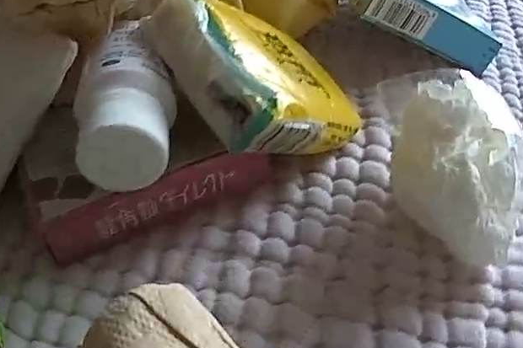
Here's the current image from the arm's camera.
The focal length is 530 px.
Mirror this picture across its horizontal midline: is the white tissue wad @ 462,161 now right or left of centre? Right.
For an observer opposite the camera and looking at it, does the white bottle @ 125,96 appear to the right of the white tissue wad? Yes.
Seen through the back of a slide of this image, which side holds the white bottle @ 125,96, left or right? Right.
